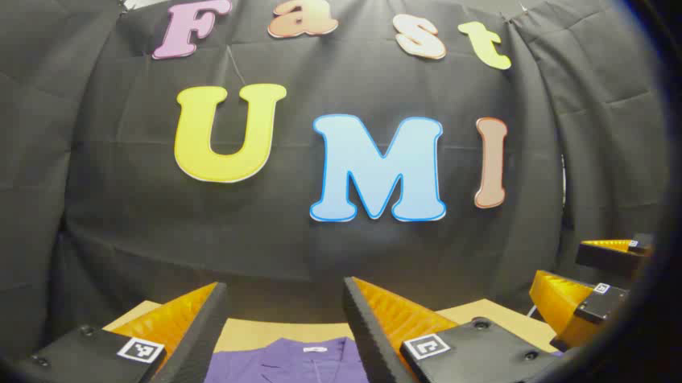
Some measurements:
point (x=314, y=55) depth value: 74.9 cm
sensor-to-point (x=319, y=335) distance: 63.8 cm
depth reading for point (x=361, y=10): 77.0 cm
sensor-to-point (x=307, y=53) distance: 75.0 cm
